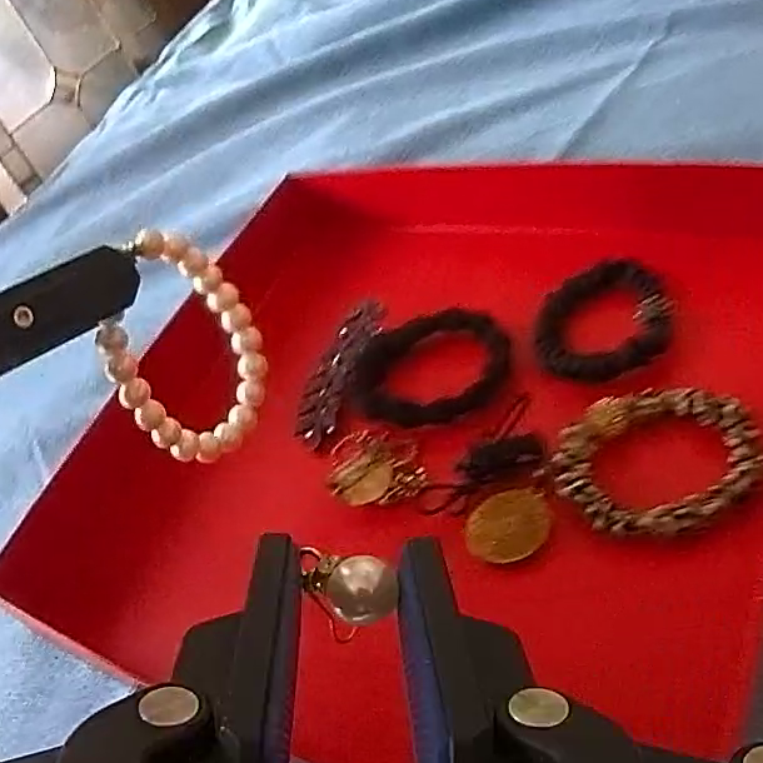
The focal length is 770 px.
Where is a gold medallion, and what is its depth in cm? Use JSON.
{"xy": [509, 525], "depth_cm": 22.0}
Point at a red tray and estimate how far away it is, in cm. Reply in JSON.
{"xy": [134, 543], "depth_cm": 27.7}
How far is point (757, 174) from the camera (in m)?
0.248
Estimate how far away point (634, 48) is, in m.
0.404
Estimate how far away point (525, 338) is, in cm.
27.5
